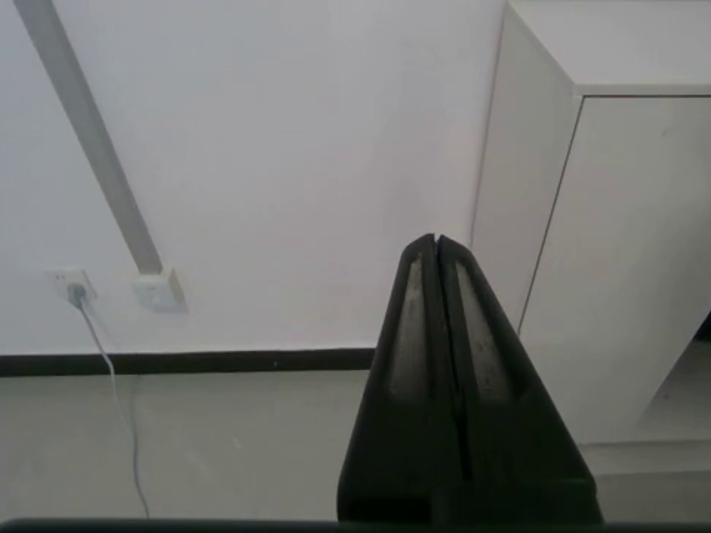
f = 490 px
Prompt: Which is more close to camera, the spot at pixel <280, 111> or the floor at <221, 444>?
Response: The spot at pixel <280, 111>

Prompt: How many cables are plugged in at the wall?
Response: Just one

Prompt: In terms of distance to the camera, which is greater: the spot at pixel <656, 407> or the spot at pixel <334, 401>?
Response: The spot at pixel <334, 401>

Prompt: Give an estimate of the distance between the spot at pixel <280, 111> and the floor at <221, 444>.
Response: 76 cm

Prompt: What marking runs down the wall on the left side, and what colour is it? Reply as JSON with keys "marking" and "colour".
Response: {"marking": "straight strip", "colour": "grey"}

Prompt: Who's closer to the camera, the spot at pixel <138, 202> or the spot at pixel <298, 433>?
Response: The spot at pixel <138, 202>

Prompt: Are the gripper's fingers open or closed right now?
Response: Closed

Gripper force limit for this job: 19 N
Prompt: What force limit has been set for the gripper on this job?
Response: The gripper force limit is set to 19 N.

